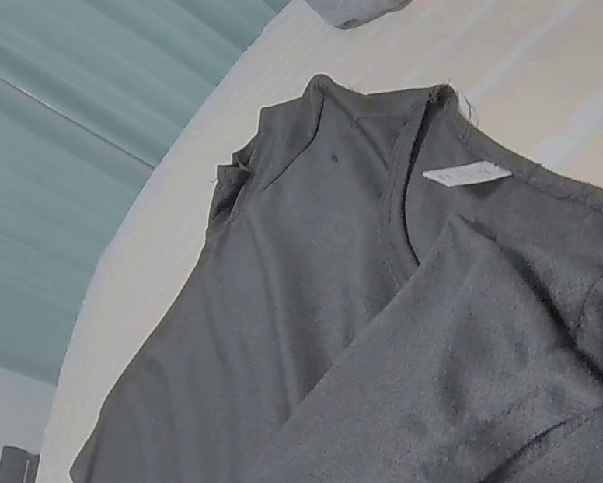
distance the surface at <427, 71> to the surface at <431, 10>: 104 millimetres.
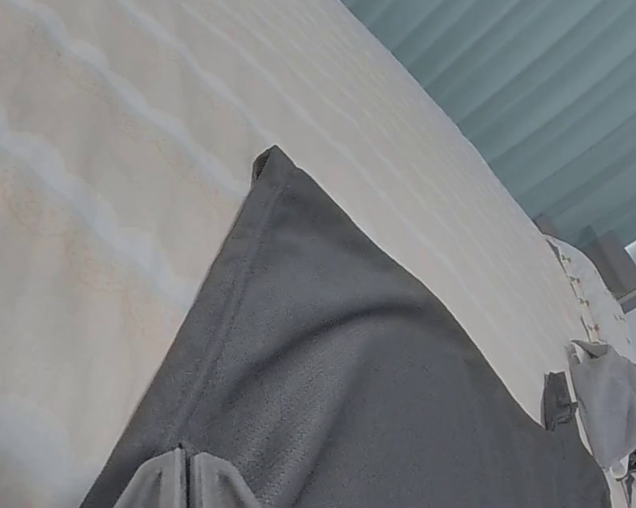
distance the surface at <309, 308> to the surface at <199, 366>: 68 millimetres.
